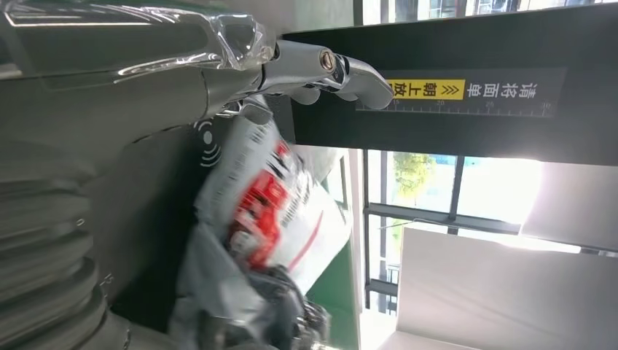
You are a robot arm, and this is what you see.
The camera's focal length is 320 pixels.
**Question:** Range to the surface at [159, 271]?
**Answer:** 24 centimetres

